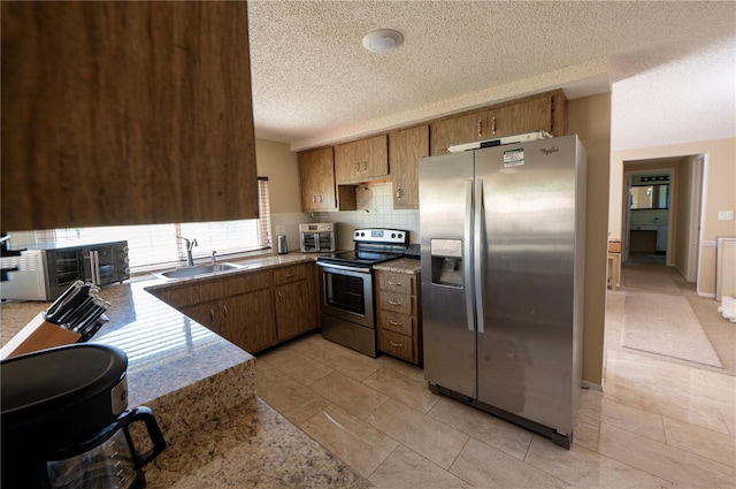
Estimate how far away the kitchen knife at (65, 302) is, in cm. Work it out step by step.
Edges: (84, 282), (47, 320)
Real size across the view ≈ 17.2 cm
Size in pixels = √((84 - 47)² + (320 - 282)²) = 53 px
Focal length ≈ 320 px
Distance = focal length × real size / size in pixels = 320 × 17.2 / 53 = 103.8 cm
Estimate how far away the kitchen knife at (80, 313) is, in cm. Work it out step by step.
Edges: (59, 321), (107, 321)
Real size across the view ≈ 15.3 cm
Size in pixels = 107 - 59 = 48 px
Distance = focal length × real size / size in pixels = 320 × 15.3 / 48 = 102.0 cm
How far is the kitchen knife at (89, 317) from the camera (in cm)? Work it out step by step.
Edges: (70, 322), (108, 321)
Real size across the view ≈ 12.3 cm
Size in pixels = √((108 - 70)² + (322 - 321)²) = 38 px
Distance = focal length × real size / size in pixels = 320 × 12.3 / 38 = 103.6 cm
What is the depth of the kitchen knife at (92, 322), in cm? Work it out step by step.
Edges: (107, 302), (78, 342)
Real size across the view ≈ 15.9 cm
Size in pixels = √((107 - 78)² + (342 - 302)²) = 49 px
Distance = focal length × real size / size in pixels = 320 × 15.9 / 49 = 103.8 cm
